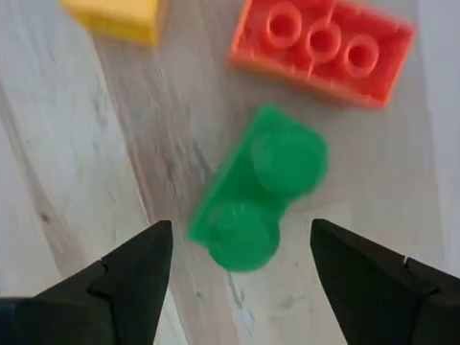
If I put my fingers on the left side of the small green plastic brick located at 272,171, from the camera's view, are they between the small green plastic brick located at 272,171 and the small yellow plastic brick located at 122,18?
yes
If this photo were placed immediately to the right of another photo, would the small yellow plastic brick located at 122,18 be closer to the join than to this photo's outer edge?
yes
